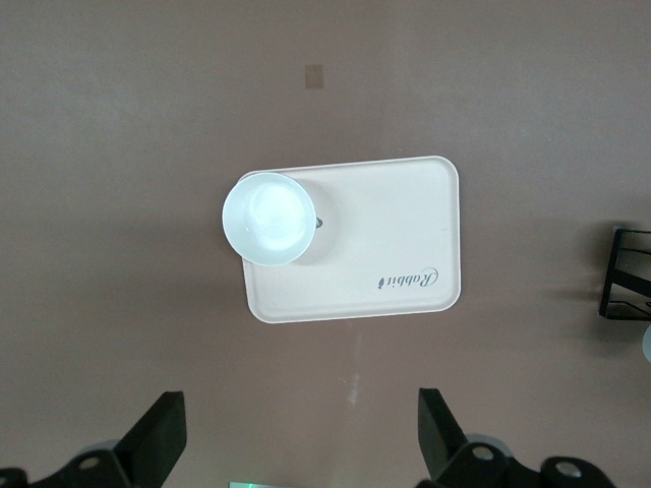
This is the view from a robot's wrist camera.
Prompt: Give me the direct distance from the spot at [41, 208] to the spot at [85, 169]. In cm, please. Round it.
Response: ~9 cm

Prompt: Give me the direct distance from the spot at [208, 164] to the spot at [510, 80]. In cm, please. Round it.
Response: ~42 cm

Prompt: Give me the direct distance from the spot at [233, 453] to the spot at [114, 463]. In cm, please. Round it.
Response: ~60 cm

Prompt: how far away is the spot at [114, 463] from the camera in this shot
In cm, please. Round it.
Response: Estimated at 10 cm.

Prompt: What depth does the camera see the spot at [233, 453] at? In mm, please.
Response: 629 mm, roughly.

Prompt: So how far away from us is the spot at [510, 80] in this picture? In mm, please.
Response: The camera is 510 mm from the spot at [510, 80].

